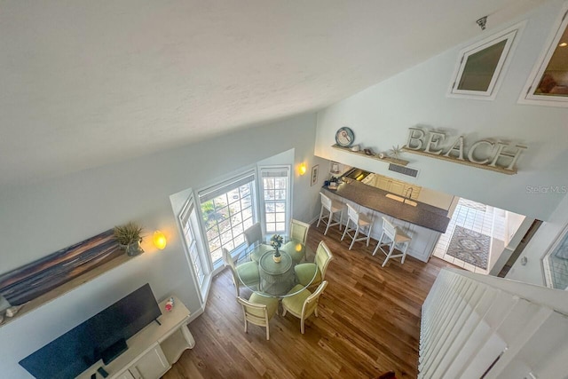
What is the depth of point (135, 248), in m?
2.396
